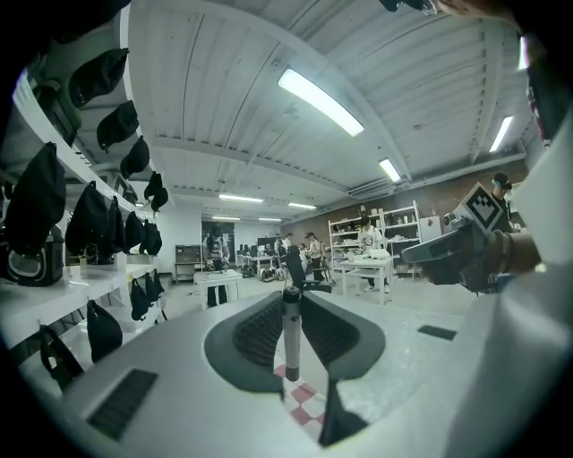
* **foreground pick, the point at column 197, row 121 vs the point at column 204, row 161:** The point at column 197, row 121
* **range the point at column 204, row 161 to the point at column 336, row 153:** 266 cm
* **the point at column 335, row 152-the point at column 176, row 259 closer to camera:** The point at column 335, row 152
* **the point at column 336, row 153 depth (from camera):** 242 cm
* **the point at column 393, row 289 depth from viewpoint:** 234 cm
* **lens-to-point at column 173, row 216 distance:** 359 cm
